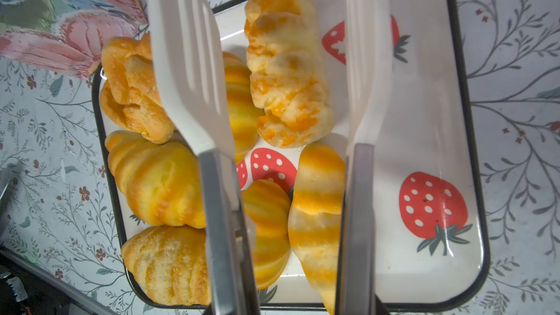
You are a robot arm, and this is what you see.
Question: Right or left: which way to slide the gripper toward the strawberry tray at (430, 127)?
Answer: right

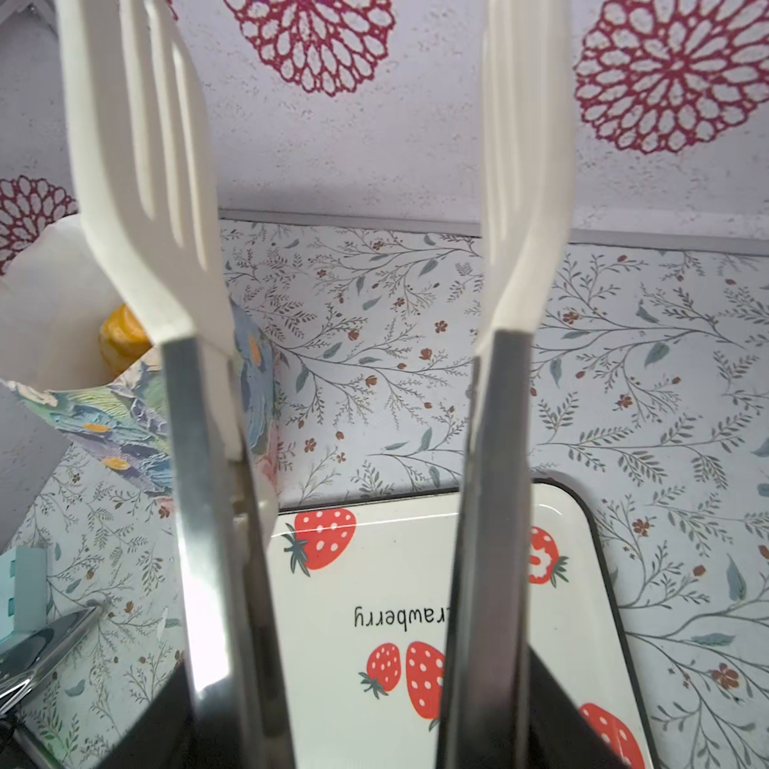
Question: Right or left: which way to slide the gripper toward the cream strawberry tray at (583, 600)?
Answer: right

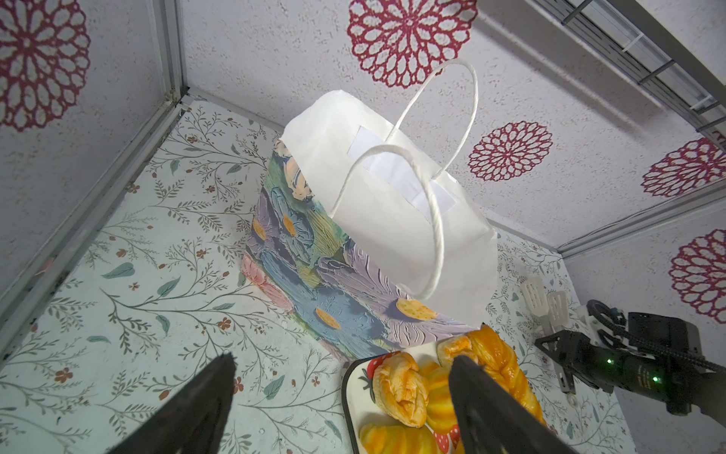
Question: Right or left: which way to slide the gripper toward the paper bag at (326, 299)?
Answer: left

